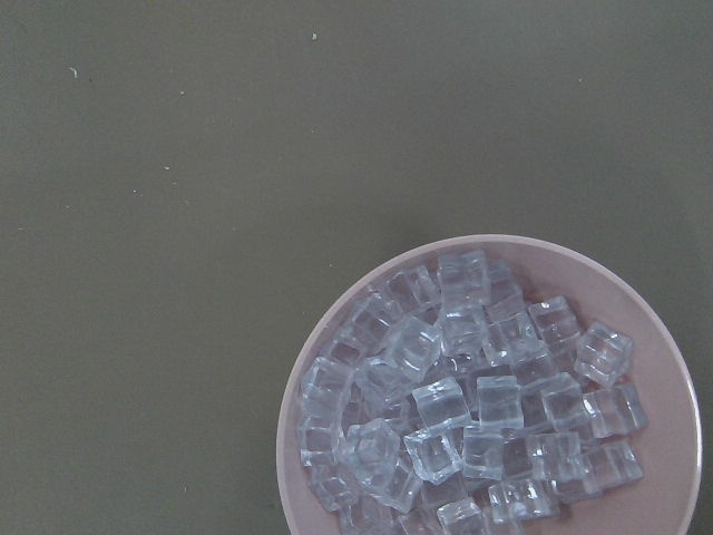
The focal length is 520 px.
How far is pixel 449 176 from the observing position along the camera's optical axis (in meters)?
0.336

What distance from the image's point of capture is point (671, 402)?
0.834ft

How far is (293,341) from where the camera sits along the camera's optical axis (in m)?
0.331

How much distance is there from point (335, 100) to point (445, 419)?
206mm

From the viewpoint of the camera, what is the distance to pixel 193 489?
32.7cm

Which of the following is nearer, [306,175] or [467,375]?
[467,375]

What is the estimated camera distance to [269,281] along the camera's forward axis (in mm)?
330

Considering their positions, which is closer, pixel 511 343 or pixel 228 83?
pixel 511 343

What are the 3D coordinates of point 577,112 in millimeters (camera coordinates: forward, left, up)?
(340, -145, 104)

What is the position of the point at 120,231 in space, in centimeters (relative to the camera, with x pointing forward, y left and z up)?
(32.7, 14.9, 2.5)

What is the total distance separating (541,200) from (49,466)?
1.168 feet

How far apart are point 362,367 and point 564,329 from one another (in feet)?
0.364

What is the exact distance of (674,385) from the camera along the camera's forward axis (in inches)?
9.84

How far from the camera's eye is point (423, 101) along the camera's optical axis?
1.103 feet

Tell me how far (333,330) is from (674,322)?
0.786ft

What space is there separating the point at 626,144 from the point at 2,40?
40.7 cm

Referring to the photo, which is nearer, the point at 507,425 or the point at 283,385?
the point at 507,425

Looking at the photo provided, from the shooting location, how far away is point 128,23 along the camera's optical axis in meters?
0.329

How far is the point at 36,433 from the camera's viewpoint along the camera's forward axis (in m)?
0.323

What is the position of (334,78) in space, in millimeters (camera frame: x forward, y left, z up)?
(334, 14, 124)

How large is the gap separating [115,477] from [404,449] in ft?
0.618
